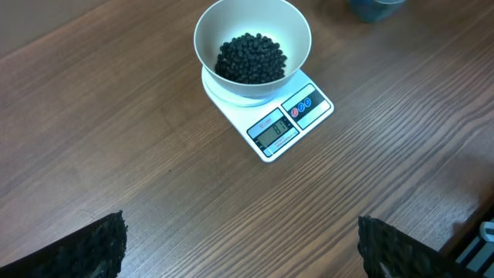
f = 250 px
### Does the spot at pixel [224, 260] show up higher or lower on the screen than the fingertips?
lower

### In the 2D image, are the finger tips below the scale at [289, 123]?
yes

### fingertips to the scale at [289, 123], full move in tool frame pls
6.7 cm to the right; 7.9 cm down; 29.9 cm forward

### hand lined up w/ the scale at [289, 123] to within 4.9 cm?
no

